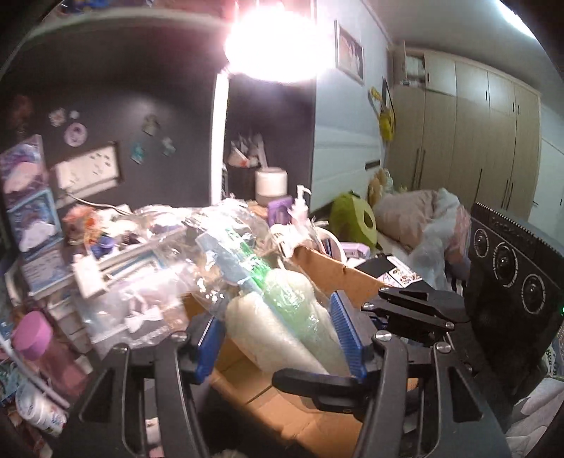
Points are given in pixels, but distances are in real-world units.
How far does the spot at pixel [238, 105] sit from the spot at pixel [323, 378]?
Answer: 67.4 cm
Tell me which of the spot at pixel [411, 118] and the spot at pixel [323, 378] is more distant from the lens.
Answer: the spot at pixel [411, 118]
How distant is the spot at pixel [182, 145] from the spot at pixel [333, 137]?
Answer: 69.7 cm
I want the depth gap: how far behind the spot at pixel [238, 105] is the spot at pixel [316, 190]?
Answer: 29.0 cm
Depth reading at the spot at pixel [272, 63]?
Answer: 29.9 cm
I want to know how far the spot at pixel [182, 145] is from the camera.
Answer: 47.8 cm
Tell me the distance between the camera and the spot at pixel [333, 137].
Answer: 90.9 cm
